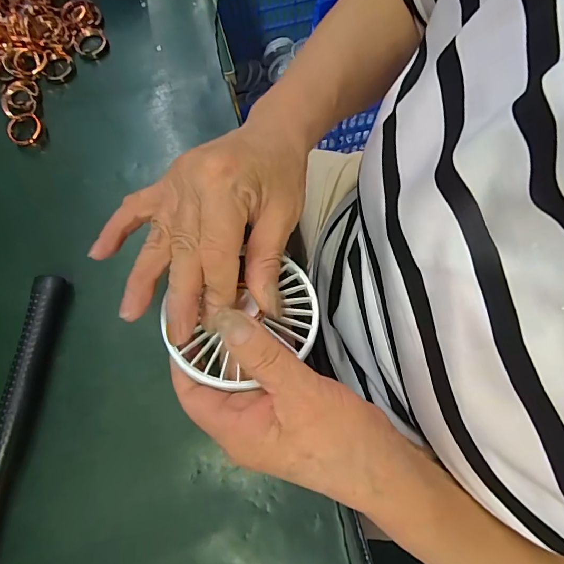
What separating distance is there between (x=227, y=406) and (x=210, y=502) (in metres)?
0.103

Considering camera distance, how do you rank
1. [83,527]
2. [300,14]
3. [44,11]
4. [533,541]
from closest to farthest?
[533,541]
[83,527]
[44,11]
[300,14]

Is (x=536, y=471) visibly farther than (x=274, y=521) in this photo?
No

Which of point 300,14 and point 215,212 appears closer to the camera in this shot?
point 215,212

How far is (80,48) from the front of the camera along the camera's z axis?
33.8 cm

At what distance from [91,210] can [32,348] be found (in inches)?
4.56

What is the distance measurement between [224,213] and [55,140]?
0.217 meters

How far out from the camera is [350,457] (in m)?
0.180

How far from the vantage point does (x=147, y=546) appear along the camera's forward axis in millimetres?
248

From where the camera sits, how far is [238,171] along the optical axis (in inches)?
7.77

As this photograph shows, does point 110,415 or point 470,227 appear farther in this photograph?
point 110,415

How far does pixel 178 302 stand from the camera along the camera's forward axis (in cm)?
20.1

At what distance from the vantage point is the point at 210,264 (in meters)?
0.199

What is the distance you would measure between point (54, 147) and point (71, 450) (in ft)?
0.762

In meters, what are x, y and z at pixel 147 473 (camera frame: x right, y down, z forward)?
(-0.089, 0.126, 0.266)

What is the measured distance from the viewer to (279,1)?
3.280ft

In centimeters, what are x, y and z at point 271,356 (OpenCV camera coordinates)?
(-0.5, 3.4, 18.8)

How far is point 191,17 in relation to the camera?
347 mm

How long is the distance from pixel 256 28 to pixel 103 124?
2.944 ft

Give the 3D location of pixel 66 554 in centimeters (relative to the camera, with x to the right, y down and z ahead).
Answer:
(-13.1, 16.5, 24.3)

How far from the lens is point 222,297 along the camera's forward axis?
0.209 metres

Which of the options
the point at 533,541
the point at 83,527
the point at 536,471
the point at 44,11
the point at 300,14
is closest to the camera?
the point at 536,471

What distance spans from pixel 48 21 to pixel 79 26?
24mm
